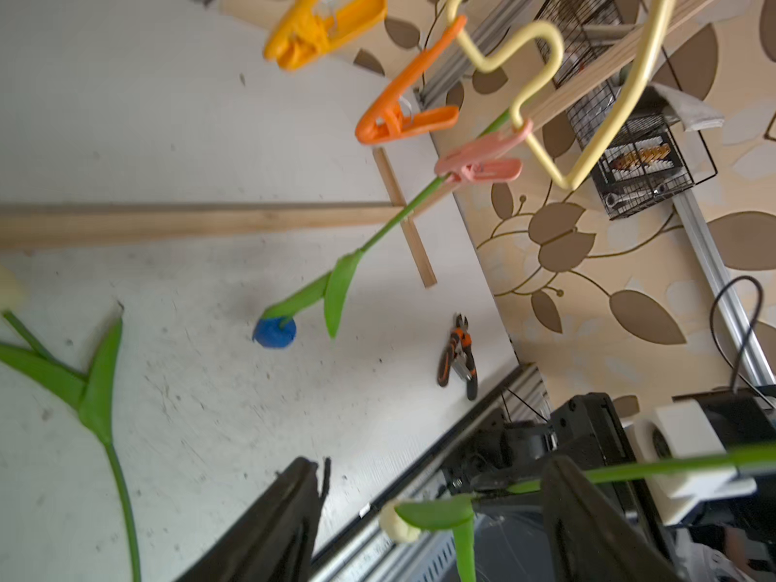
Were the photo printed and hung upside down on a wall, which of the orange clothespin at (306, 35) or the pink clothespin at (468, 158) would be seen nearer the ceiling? the pink clothespin
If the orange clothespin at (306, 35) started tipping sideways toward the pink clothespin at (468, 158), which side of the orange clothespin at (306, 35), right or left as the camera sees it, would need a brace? right
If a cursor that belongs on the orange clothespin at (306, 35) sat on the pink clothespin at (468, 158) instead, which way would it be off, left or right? right
